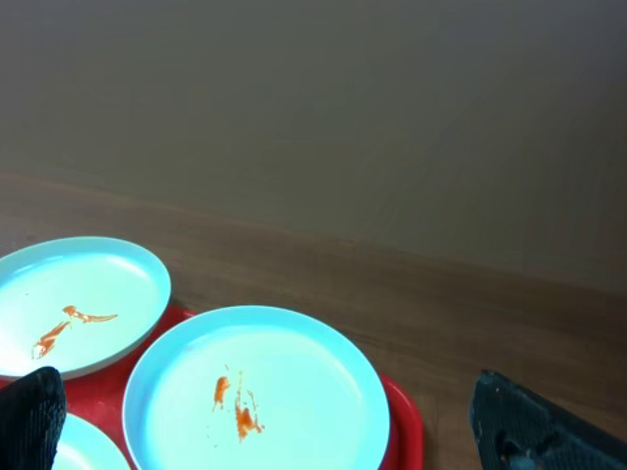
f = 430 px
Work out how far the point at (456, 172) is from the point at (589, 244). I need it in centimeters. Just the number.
20.0
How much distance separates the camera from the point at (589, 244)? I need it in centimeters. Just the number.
59.9
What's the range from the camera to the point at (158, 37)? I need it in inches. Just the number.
22.2
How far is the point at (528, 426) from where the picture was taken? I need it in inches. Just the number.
3.1
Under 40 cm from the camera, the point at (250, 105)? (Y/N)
N
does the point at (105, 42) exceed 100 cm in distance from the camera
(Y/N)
N
